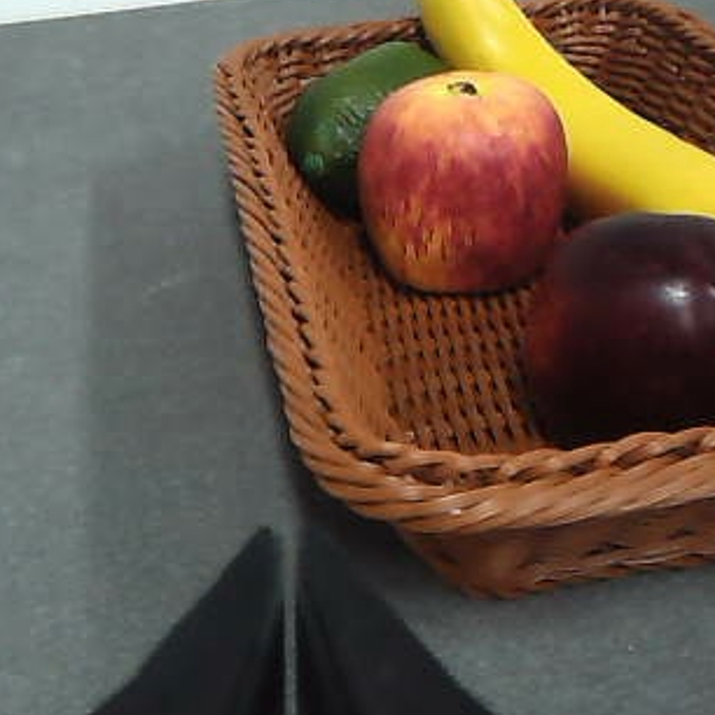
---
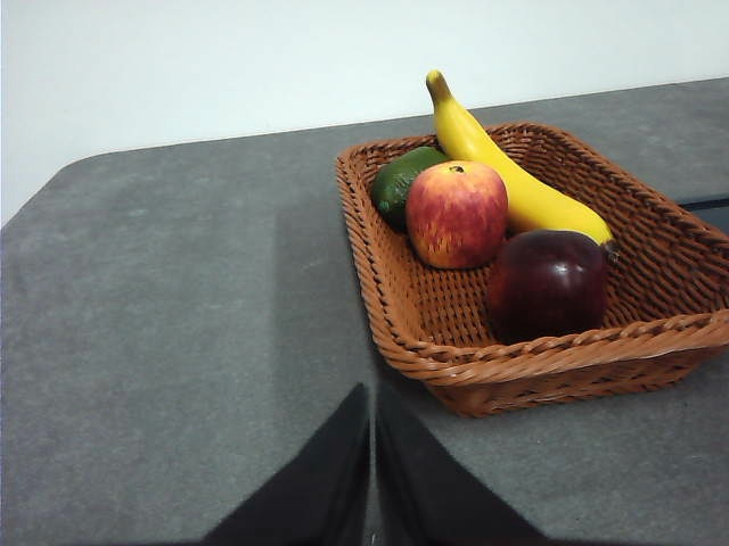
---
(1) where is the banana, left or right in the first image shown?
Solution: right
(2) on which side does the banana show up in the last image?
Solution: right
